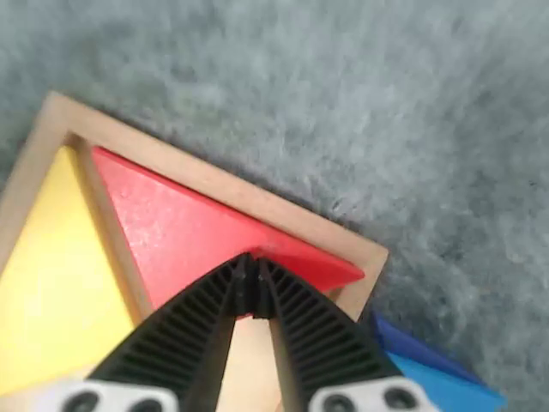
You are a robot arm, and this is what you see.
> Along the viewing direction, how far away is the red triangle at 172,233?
The camera is separated from the red triangle at 172,233 by 12.6 cm.
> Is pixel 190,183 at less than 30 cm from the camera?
Yes
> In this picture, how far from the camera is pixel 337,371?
The distance from the camera to pixel 337,371 is 8.3 cm.
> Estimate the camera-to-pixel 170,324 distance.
In camera coordinates, pixel 170,324 has a depth of 9.3 cm.
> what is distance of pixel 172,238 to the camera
The z-distance from the camera to pixel 172,238 is 12.6 cm.
